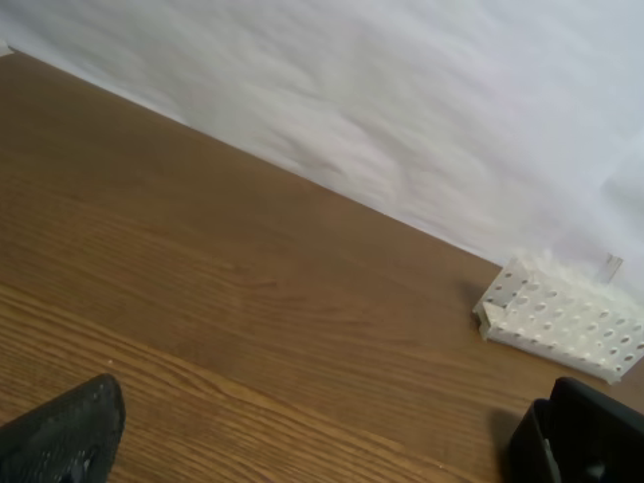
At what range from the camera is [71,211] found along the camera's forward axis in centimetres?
38.3

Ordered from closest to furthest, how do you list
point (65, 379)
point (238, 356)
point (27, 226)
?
point (65, 379)
point (238, 356)
point (27, 226)

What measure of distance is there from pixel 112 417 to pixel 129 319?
0.771ft

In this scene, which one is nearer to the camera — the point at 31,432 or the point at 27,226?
the point at 31,432

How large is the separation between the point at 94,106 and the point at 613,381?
71.7cm

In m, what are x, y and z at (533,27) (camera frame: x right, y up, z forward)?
(0.249, 0.252, 0.502)

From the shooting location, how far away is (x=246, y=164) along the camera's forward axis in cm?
59.6

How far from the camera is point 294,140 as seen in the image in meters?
0.610

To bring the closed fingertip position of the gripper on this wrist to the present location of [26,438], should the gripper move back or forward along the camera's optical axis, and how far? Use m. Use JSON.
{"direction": "back", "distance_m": 0.026}

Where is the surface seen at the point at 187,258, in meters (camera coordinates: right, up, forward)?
(-0.120, -0.015, 0.392)

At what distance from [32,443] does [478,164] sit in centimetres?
59.3

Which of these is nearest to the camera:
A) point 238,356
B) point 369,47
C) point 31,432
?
point 31,432

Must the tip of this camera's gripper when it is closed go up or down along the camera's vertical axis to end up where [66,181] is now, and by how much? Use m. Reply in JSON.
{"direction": "up", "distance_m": 0.093}

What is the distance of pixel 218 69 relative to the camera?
58.0 cm

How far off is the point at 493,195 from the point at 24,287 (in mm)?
547

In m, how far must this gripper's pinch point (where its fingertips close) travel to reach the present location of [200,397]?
0.214

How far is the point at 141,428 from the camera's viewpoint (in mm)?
252

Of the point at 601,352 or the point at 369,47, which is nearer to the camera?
the point at 601,352

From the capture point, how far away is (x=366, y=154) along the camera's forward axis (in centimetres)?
60.4

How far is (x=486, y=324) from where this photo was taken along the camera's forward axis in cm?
47.4

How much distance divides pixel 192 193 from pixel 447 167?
339 mm

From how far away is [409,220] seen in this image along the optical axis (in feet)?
2.111

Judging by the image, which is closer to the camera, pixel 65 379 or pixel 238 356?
pixel 65 379

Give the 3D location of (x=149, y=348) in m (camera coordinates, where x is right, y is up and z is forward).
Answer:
(-0.117, -0.073, 0.299)

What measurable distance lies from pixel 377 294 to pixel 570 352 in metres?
0.230

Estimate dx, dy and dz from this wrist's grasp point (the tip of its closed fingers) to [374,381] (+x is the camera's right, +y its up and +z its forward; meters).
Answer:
(0.041, -0.078, 0.256)

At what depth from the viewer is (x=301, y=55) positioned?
0.555 m
